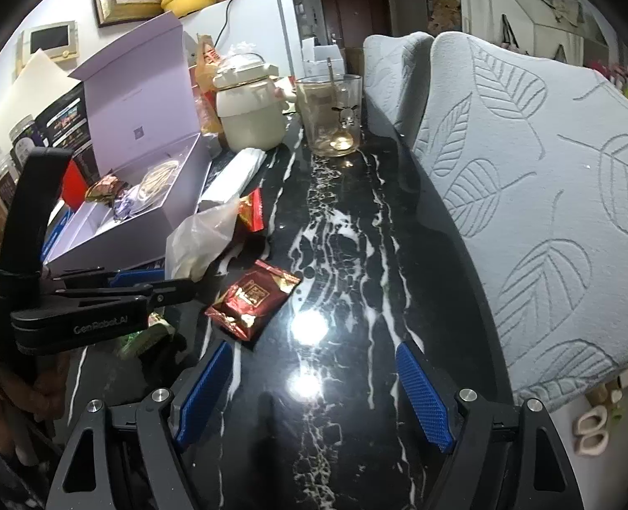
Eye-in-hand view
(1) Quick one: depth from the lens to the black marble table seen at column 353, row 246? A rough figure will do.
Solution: 22 cm
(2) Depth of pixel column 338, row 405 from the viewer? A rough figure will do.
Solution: 13 cm
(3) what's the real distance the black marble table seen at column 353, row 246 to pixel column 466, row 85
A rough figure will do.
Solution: 27 cm
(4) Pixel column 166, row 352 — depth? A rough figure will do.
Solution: 16 cm
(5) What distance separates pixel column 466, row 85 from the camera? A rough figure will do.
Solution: 23 cm
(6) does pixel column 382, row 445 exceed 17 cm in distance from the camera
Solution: Nope
